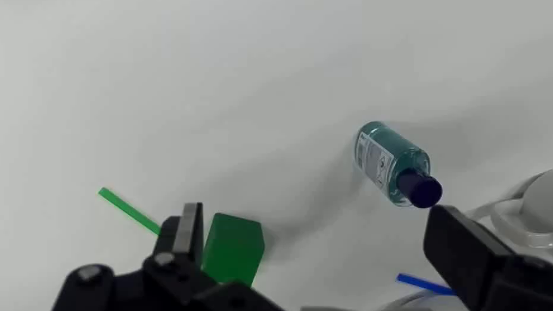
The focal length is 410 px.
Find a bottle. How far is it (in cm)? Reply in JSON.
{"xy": [392, 161], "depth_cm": 31.4}
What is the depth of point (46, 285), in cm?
44.7
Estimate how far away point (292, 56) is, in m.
0.36
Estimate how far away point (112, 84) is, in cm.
36.8
